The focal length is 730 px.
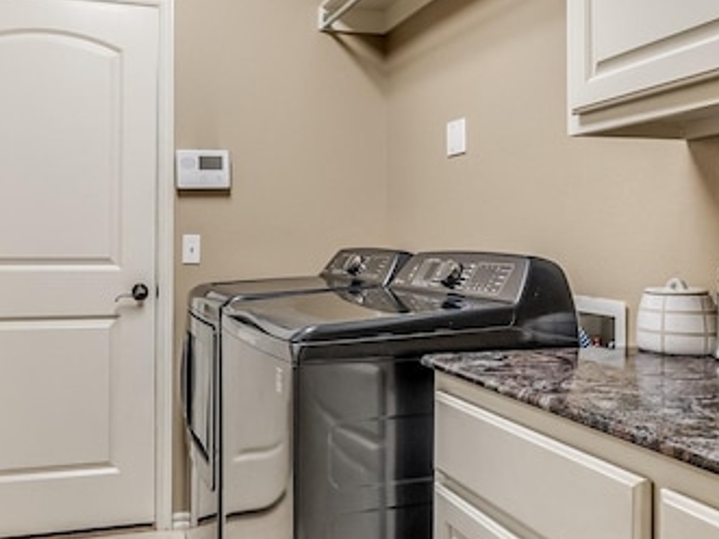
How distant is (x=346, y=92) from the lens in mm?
3013

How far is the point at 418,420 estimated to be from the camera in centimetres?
154

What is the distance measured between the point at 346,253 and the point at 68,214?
3.48 feet

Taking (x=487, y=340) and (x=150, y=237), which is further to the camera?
(x=150, y=237)

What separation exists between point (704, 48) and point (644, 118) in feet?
0.64

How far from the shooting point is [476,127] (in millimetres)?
2407

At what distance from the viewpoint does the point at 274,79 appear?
290 cm

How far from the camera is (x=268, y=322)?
162cm

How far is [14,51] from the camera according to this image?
2.54 m

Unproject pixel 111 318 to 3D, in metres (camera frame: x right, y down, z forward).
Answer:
(-0.94, 0.18, 2.69)

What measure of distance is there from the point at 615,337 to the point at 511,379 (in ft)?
2.29

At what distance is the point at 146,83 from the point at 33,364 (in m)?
1.13

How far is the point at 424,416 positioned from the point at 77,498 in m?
1.72

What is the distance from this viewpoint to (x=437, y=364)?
139 cm

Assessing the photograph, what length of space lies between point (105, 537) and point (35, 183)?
1.34m

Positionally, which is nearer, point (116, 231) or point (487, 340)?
point (487, 340)

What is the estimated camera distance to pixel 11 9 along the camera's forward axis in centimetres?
254

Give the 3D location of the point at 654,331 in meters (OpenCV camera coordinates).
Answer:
(0.59, 0.12, 1.54)

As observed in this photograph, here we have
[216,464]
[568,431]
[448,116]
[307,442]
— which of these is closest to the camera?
[568,431]

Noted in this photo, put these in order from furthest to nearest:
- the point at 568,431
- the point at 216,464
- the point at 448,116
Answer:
the point at 448,116
the point at 216,464
the point at 568,431

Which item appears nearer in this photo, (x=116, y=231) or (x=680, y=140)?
(x=680, y=140)

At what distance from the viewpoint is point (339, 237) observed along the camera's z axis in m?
3.02

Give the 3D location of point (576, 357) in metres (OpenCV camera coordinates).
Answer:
(0.42, 0.17, 1.50)
